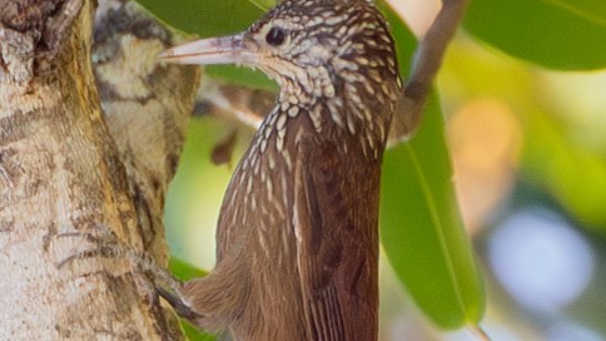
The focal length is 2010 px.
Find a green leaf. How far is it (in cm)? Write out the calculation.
Position in the image: (428, 217)
Edges: (388, 9), (448, 327)
Size in pixels = sqrt((448 - 388)^2 + (327 - 9)^2) = 324 px
Physical size: about 10.1 cm
Distance from the camera = focal length * physical size / size in pixels = 2010 * 10.1 / 324 = 62.7 cm
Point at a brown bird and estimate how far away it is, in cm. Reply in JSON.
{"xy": [307, 252], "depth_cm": 55.2}
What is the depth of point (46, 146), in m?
0.435
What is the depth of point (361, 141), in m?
0.582
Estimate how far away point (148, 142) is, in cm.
52.6
